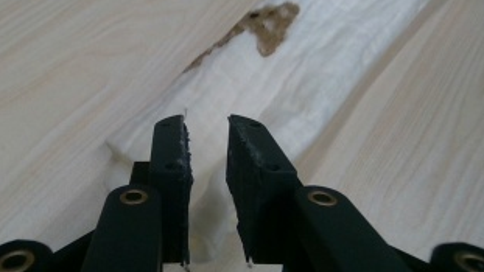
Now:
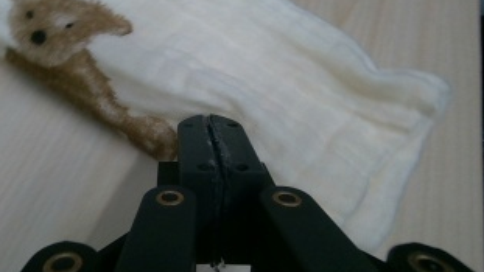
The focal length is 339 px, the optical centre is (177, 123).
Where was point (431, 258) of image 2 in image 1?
on the gripper
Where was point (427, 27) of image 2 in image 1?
out of view
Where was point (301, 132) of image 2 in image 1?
[439, 155]
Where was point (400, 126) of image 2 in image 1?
out of view
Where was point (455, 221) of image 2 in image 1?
out of view
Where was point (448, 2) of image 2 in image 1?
out of view
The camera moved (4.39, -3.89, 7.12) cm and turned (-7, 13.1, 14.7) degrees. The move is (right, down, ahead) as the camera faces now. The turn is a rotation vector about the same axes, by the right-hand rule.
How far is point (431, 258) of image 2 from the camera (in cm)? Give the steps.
Same point in image 1: it moves with the camera, so can't triangulate
Estimated depth ~ 5.7 cm
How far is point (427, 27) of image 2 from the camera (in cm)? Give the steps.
Same point in image 1: out of view, so can't triangulate
Estimated depth ~ 15.7 cm
